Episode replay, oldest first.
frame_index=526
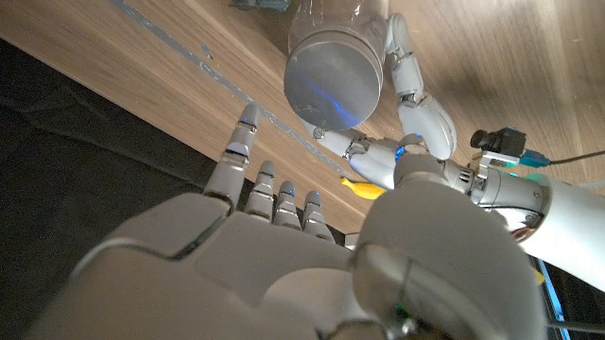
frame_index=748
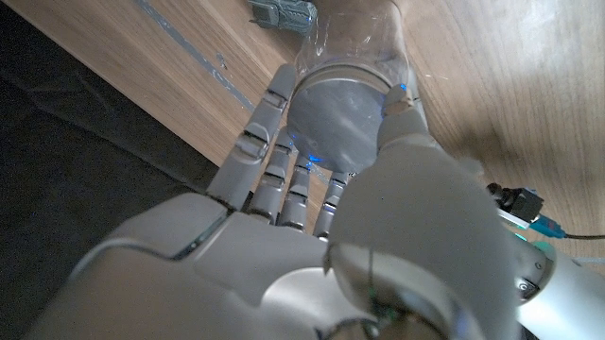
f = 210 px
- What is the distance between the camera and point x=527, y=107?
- 21.9 centimeters.
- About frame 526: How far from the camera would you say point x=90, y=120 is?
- 42.6 centimeters.
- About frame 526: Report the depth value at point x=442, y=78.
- 27.4 centimeters.
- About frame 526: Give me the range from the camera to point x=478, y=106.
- 29.7 centimeters.
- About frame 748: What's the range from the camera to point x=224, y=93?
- 34.4 centimeters.
